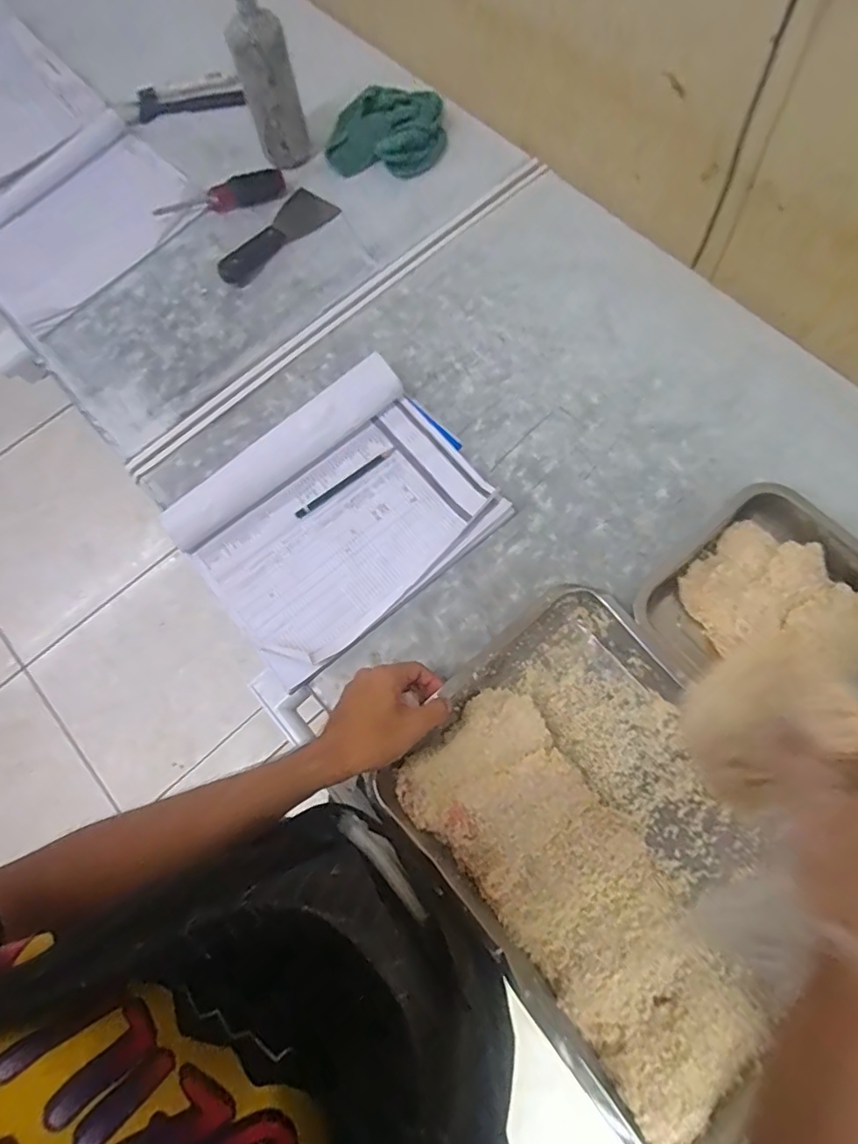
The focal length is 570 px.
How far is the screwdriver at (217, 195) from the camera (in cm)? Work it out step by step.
Edge pixels: (152, 212), (285, 182)
Real size across the view ≈ 18.2 cm
Size in pixels = √((285 − 152)² + (212 − 182)²) = 136 px
Distance from the camera = focal length × real size / size in pixels = 570 × 18.2 / 136 = 76.3 cm
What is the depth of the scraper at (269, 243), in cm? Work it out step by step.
Edge pixels: (219, 276), (324, 199)
Real size across the view ≈ 16.9 cm
Size in pixels = √((324 − 219)² + (276 − 199)²) = 130 px
Distance from the camera = focal length × real size / size in pixels = 570 × 16.9 / 130 = 74.1 cm
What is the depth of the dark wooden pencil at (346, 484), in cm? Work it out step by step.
Edge pixels: (296, 517), (391, 451)
Real size across the view ≈ 12.7 cm
Size in pixels = √((391 − 296)² + (517 − 451)²) = 116 px
Distance from the camera = focal length × real size / size in pixels = 570 × 12.7 / 116 = 62.4 cm
